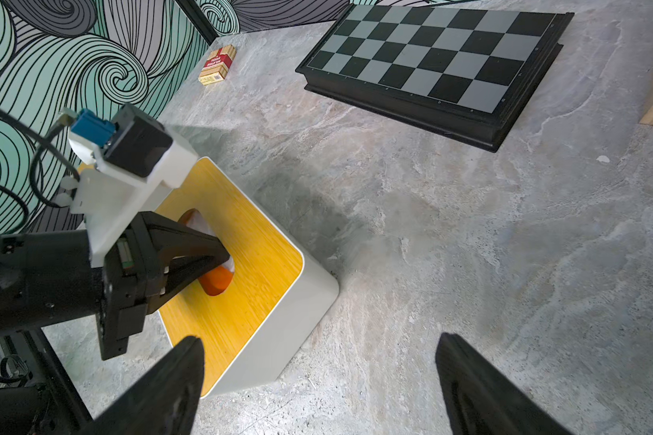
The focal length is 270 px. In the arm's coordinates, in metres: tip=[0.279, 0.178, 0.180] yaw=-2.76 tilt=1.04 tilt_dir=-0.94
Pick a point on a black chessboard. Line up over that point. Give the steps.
Black chessboard: pixel (448, 69)
Going straight down, the gripper lands at: (395, 358)
Error right in the picture ≈ 0.102 m
Error up in the picture ≈ 0.270 m
Picture right, in the arm's axes = (cos(yaw), sin(yaw)) = (cos(-2.76), sin(-2.76)) = (-0.928, -0.372)
Picture up, in the arm's axes = (-sin(yaw), cos(yaw)) = (0.372, -0.928)
Move = error right × picture right + error up × picture up = 0.102 × (-0.928, -0.372) + 0.270 × (0.372, -0.928) = (0.006, -0.289) m
Target = tip + move = (0.279, 0.178) + (0.006, -0.289) = (0.285, -0.111) m
Distance to move = √(0.006² + (-0.289)²) = 0.289 m
Lined up already (within 0.02 m)? 0.289 ≥ 0.02, so no
